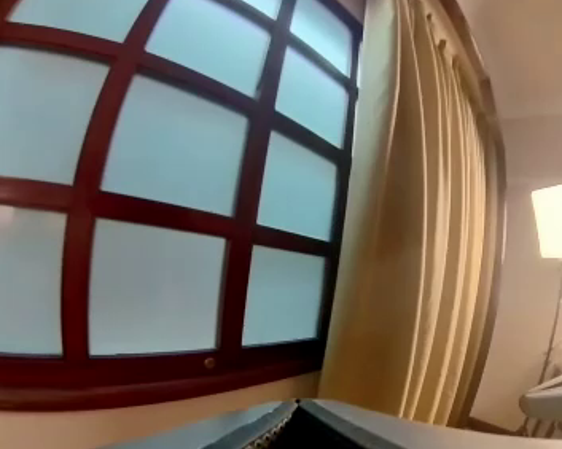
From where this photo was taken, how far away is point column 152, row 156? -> Point column 152, row 156 lies at roughly 0.377 m from the camera.
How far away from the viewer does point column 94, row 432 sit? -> The estimated depth of point column 94, row 432 from the camera is 0.243 m.
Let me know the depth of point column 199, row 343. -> The z-distance from the camera to point column 199, row 343 is 0.397 m.
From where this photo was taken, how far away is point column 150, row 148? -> The estimated depth of point column 150, row 148 from the camera is 0.376 m.
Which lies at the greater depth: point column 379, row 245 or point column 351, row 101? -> Comparing point column 351, row 101 and point column 379, row 245, the more distant object is point column 351, row 101.
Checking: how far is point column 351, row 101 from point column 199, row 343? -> The distance of point column 351, row 101 from point column 199, row 343 is about 0.763 m.
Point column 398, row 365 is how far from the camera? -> Relative to the camera, point column 398, row 365 sits at a depth of 0.400 m.
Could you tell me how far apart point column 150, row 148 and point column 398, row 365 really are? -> The straight-line distance between point column 150, row 148 and point column 398, row 365 is 0.614 m.
